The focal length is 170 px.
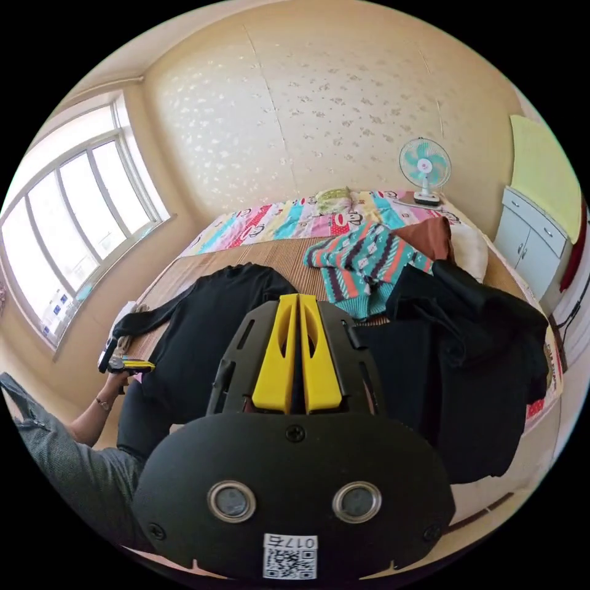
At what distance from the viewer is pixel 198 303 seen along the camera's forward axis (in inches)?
31.76

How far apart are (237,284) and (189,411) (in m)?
0.600

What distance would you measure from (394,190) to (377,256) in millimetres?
1391

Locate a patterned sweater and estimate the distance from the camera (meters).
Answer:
(362, 261), 0.610 meters

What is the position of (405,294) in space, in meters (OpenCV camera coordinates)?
(0.304, -0.017, 0.423)

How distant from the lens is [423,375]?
1.006ft

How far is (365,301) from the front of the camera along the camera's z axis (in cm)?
56.4

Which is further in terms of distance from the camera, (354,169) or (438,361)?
(354,169)

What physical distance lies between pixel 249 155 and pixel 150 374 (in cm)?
205.6

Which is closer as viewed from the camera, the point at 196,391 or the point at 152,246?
the point at 196,391

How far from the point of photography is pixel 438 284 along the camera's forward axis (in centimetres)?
38.8

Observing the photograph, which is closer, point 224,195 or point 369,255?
point 369,255

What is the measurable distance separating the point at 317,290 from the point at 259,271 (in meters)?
0.334

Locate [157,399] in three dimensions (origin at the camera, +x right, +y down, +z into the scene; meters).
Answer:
(-0.560, 0.397, 0.486)

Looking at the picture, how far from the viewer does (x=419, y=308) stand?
1.277 ft

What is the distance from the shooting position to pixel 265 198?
1.767 meters

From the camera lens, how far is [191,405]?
461 millimetres

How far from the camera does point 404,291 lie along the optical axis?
432 millimetres
